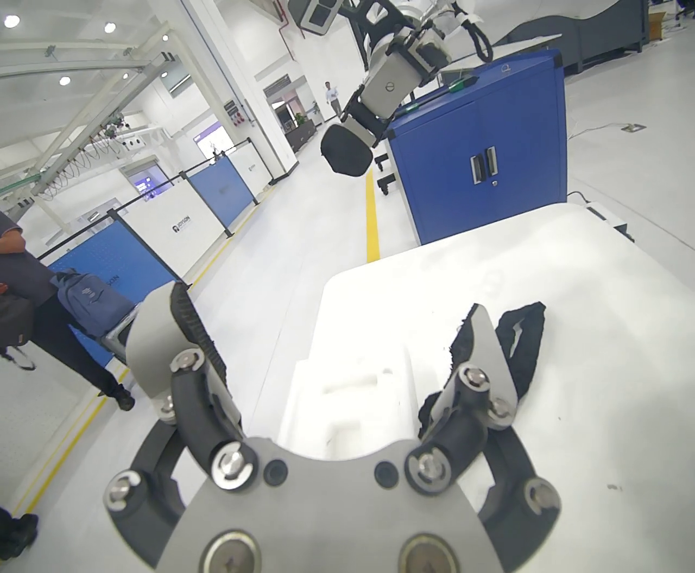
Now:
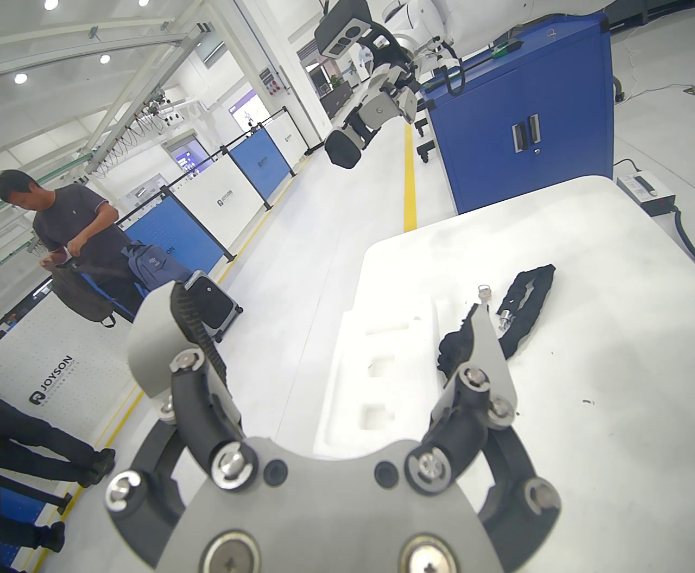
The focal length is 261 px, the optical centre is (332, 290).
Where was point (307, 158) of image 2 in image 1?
[271, 187]
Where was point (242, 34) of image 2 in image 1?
[208, 67]
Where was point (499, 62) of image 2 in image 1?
[456, 95]
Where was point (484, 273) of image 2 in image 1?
[460, 311]
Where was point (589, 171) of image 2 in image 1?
[545, 202]
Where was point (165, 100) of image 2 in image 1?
[124, 124]
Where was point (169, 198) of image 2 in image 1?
[117, 222]
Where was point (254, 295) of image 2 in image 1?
[208, 329]
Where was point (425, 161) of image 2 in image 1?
[386, 194]
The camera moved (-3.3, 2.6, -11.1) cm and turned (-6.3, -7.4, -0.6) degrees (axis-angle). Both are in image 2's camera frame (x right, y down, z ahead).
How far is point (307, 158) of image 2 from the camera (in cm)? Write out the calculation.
Same point in image 1: (271, 187)
Lens distortion: small
Corrected for the turn = (271, 187) rotated by (6.3, 7.4, 0.6) degrees = (305, 154)
Parallax in y = 154 − 158 = -4 px, too small to triangulate
Depth by eye ≈ 617.1 cm
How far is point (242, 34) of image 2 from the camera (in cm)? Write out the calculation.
Same point in image 1: (208, 67)
Lens distortion: too large to triangulate
Depth by eye ≈ 464.7 cm
